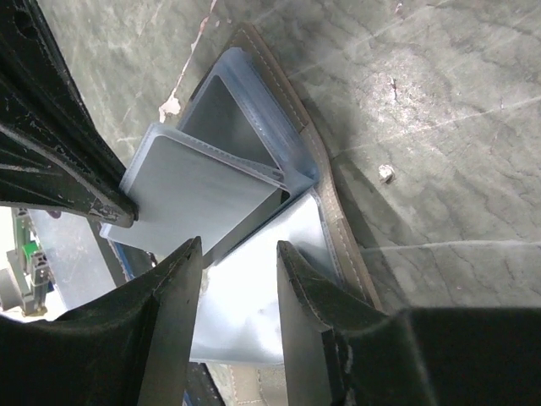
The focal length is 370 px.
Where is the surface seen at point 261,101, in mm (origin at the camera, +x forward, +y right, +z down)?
(148, -4, -41)

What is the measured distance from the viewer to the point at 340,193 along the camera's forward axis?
151 millimetres

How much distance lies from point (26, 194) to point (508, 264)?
0.178 metres

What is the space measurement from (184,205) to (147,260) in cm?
19.1

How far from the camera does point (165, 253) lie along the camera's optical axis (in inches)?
7.09

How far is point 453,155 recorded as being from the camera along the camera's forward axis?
0.117 meters

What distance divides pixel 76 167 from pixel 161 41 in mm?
120

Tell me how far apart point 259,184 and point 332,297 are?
6.7 centimetres

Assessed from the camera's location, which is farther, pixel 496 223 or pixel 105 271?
pixel 105 271

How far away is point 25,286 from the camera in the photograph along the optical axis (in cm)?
89.6

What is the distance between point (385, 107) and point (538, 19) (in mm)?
46

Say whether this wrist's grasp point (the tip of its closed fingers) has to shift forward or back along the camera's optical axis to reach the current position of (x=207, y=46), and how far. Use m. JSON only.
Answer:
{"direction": "forward", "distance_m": 0.040}

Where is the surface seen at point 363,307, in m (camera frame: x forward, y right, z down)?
(0.080, 0.020, 0.023)

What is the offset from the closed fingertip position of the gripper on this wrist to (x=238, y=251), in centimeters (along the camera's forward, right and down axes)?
(2.8, -0.2, 0.5)

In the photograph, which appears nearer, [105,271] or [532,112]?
[532,112]

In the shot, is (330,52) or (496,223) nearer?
(496,223)

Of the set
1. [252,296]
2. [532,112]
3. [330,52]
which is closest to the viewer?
[532,112]

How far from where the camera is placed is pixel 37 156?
13.2 centimetres

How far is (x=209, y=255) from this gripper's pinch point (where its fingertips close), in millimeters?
39

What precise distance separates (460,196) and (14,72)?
6.01 inches

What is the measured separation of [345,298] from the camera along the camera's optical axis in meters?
0.087

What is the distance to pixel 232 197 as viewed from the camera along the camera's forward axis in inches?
5.91

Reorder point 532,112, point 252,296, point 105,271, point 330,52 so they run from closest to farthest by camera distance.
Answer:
point 532,112
point 330,52
point 252,296
point 105,271

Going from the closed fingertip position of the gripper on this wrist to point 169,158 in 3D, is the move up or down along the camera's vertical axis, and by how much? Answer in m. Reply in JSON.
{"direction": "up", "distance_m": 0.034}

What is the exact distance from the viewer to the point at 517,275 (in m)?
0.112

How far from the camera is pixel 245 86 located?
0.148m

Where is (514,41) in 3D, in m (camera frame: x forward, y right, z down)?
(0.099, 0.064, -0.042)
